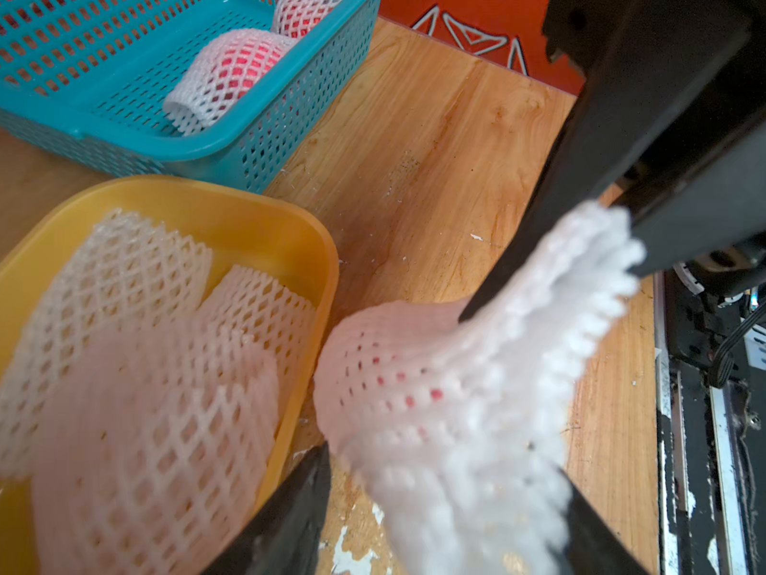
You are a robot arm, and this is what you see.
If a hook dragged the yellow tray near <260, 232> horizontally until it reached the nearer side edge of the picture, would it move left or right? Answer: left
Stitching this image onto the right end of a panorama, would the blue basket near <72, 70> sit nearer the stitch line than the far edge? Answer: yes
